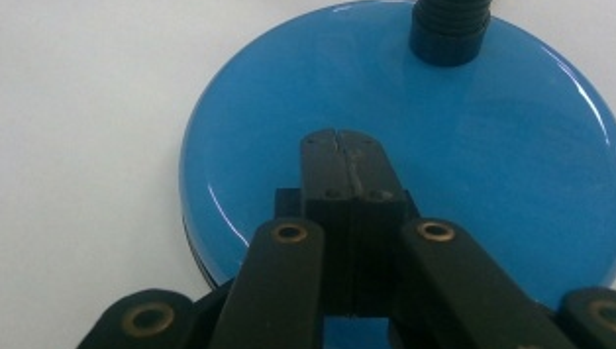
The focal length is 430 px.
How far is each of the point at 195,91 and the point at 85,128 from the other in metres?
0.046

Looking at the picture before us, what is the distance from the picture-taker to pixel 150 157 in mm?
158

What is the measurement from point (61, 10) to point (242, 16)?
0.095 m

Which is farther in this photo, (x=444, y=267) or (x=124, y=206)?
(x=124, y=206)

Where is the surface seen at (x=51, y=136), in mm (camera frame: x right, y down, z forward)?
(-102, -15, 168)

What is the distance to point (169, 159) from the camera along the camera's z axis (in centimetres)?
15.7

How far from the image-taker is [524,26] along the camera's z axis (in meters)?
0.187

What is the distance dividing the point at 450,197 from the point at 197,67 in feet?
0.401

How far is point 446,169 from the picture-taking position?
0.120 metres

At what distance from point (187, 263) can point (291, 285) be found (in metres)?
0.082

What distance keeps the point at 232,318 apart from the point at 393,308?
0.120 feet

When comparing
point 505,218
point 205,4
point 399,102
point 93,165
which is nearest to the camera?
point 505,218

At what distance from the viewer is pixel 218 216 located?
0.117 metres

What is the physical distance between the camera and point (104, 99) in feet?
0.582

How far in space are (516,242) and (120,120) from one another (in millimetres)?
147

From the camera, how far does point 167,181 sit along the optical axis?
0.152 metres

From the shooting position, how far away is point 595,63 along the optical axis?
0.566ft

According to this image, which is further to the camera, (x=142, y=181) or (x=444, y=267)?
(x=142, y=181)

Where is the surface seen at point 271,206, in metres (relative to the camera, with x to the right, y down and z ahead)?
(-0.010, 0.009, 0.116)

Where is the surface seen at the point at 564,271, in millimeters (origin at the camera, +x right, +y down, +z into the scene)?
(64, 24, 106)

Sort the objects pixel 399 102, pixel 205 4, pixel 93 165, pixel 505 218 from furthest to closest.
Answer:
pixel 205 4, pixel 93 165, pixel 399 102, pixel 505 218

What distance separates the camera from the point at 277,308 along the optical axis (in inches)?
2.23

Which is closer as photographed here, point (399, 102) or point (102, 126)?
point (399, 102)
